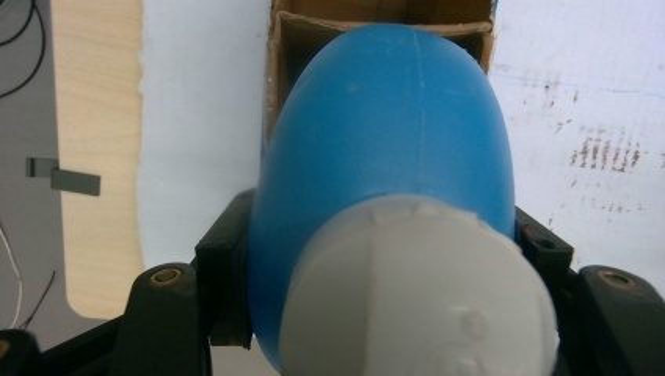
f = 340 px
- What is the distance between point [574, 122] and the white cap at pixel [416, 293], measured point to point?
- about 36.8 cm
- Tell me the distance between point [317, 196] and the open cardboard box at pixel [290, 32].
- about 10.9 cm
- Which would the camera see as farther away: the white cap at pixel [416, 293] or the open cardboard box at pixel [290, 32]?
- the open cardboard box
- Nearer to camera: point [143, 55], or point [240, 267]?
- point [240, 267]
- How far into the scene is point [574, 122], counting from the camera?
- about 33.3 cm
